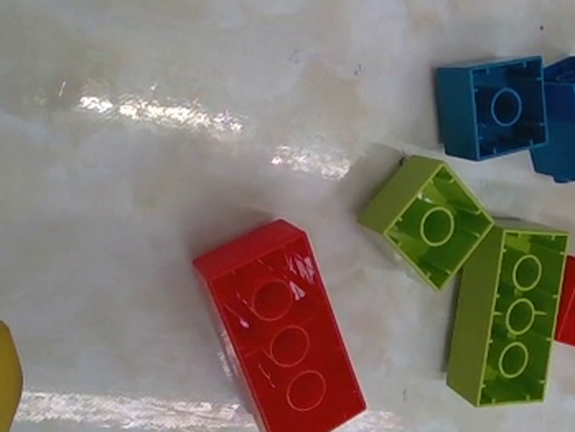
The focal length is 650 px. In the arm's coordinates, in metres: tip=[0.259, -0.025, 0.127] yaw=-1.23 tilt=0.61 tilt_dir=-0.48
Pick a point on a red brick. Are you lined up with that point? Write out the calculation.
Red brick: pixel (280, 335)
Where the gripper would land, going straight down: (166, 218)
Gap right in the picture ≈ 0.028 m
Gap up in the picture ≈ -0.033 m
Picture right, in the arm's axes = (cos(yaw), sin(yaw)) = (cos(-1.23), sin(-1.23)) = (0.334, -0.942)
Picture up, in the arm's axes = (-sin(yaw), cos(yaw)) = (0.942, 0.334)
Move = gap right × picture right + gap up × picture up = 0.028 × (0.334, -0.942) + (-0.033) × (0.942, 0.334) = (-0.022, -0.037) m
New position = tip + move = (0.259, -0.025) + (-0.022, -0.037) = (0.237, -0.062) m
Distance to move = √((-0.022)² + (-0.037)²) = 0.043 m
Lined up (within 0.02 m)? 0.043 ≥ 0.02, so no
